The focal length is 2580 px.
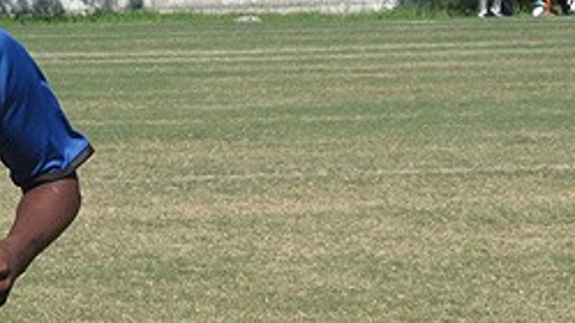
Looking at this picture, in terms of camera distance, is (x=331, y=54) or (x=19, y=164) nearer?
(x=19, y=164)

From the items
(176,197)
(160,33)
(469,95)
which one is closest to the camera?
(176,197)

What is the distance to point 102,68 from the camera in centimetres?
2590

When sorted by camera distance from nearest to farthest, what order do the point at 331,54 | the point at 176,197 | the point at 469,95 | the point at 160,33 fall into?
the point at 176,197, the point at 469,95, the point at 331,54, the point at 160,33

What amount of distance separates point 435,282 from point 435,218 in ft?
6.83

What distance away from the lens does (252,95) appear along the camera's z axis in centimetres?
2150

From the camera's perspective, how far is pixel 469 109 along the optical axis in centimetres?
1941

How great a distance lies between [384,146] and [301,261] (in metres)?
5.08

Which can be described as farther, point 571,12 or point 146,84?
point 571,12

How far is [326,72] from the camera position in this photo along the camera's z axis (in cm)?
2415

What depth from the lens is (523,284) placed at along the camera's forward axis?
10.9 m

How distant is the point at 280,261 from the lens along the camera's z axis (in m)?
11.7

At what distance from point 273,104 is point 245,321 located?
33.9ft

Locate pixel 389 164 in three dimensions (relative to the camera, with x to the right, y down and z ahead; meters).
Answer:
(0.61, 0.02, 15.62)

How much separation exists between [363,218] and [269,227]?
1.72 feet

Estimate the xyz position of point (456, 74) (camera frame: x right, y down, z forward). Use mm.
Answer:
(1519, -781, 23317)

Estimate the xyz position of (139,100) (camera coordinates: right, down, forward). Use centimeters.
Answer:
(-122, -50, 2123)

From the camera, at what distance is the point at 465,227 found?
42.0 feet

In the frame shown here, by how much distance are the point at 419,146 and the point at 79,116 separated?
147 inches

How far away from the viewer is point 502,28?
107ft

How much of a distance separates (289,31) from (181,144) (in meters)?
17.3

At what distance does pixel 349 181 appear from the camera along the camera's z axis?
583 inches

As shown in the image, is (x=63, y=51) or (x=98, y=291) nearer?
(x=98, y=291)
